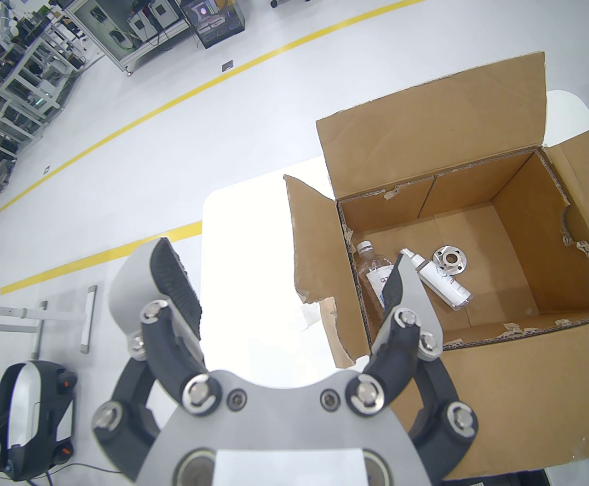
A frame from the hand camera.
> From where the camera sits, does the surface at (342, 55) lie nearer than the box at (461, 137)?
No.
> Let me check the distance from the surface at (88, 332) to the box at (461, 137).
2.18 m.
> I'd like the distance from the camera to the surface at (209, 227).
0.64 m.
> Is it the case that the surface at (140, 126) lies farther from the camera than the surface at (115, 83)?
No.
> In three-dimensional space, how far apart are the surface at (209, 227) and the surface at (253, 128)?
1.25 m.
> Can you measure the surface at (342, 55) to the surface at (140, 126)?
1.98 m.
